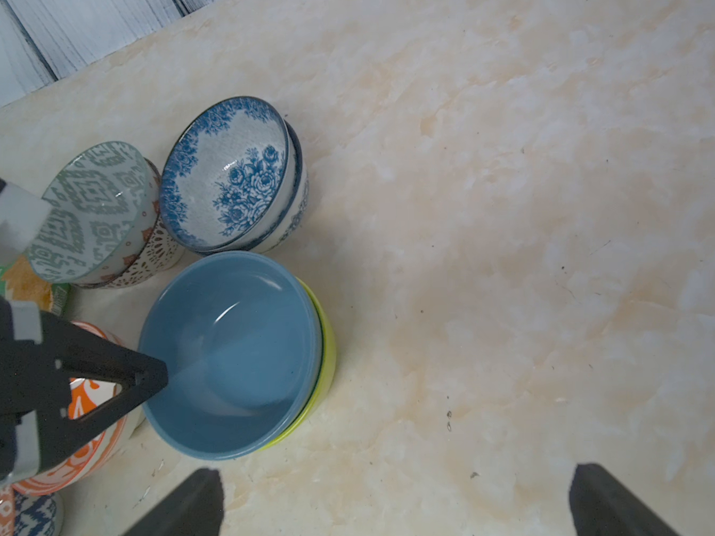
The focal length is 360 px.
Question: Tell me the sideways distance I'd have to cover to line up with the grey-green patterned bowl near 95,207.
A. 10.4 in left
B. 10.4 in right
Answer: A.

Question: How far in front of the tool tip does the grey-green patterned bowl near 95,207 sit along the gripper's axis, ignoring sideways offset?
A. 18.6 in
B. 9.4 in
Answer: B.

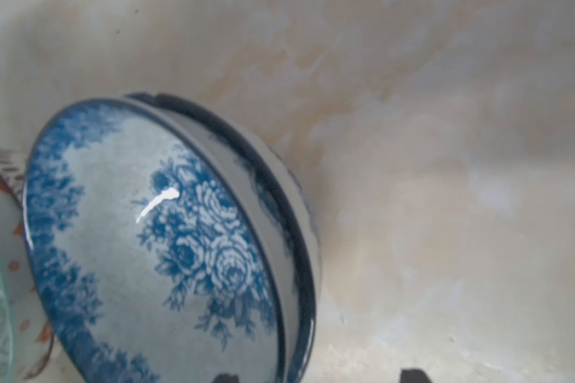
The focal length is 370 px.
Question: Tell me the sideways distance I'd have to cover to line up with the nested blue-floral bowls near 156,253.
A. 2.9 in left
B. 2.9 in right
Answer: A.

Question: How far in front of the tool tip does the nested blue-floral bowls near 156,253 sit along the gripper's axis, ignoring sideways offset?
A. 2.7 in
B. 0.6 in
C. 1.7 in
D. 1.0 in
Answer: A.

